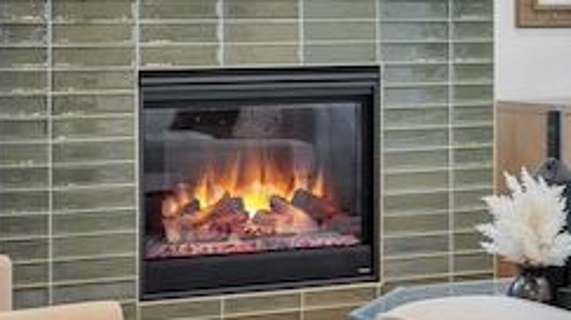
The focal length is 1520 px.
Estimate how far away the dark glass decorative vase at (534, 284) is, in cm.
343.6
